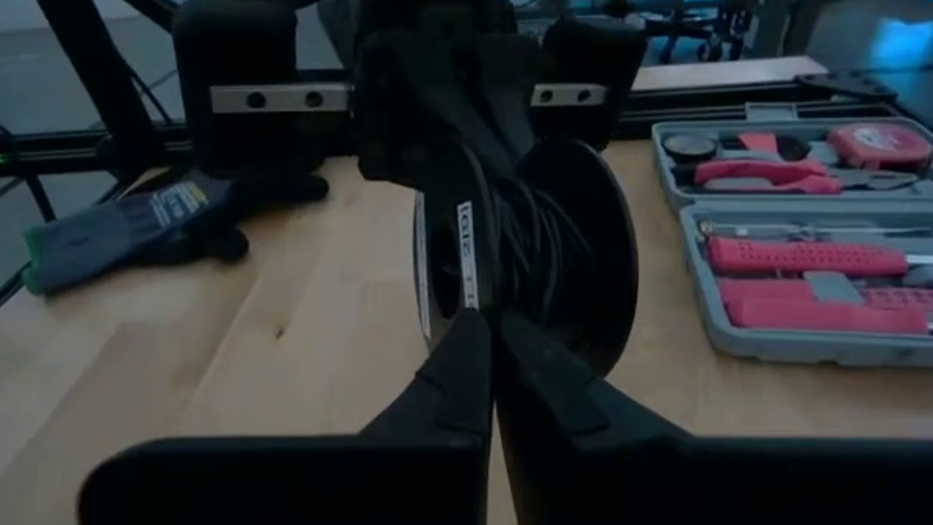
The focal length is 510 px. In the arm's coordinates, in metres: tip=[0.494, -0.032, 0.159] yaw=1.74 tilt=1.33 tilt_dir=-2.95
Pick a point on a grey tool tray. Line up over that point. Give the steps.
Grey tool tray: pixel (853, 350)
Where the gripper would land: below the image
Gap right in the image ≈ 0.187 m
Gap up in the image ≈ 0.100 m
Image right, in the arm's axes = (cos(yaw), sin(yaw)) = (cos(1.74), sin(1.74)) = (-0.168, 0.986)
Image up, in the arm's axes = (-sin(yaw), cos(yaw)) = (-0.986, -0.168)
Move = gap right * image right + gap up * image up = 0.187 * (-0.168, 0.986) + 0.100 * (-0.986, -0.168) = (-0.130, 0.168) m
Target = tip + move = (0.494, -0.032) + (-0.130, 0.168) = (0.364, 0.136) m
Length of the move = sqrt((-0.130)^2 + 0.168^2) = 0.212 m
Lined up before the move (within 0.02 m)? 0.212 >= 0.02, so no
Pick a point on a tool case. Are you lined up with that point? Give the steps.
Tool case: pixel (808, 213)
Where the gripper would land: below the image
Gap right in the image ≈ 0.223 m
Gap up in the image ≈ 0.208 m
Image right, in the arm's axes = (cos(yaw), sin(yaw)) = (cos(1.74), sin(1.74)) = (-0.168, 0.986)
Image up, in the arm's axes = (-sin(yaw), cos(yaw)) = (-0.986, -0.168)
Move = gap right * image right + gap up * image up = 0.223 * (-0.168, 0.986) + 0.208 * (-0.986, -0.168) = (-0.243, 0.185) m
Target = tip + move = (0.494, -0.032) + (-0.243, 0.185) = (0.251, 0.153) m
Length of the move = sqrt((-0.243)^2 + 0.185^2) = 0.305 m
Lined up (within 0.02 m)? 0.305 >= 0.02, so no
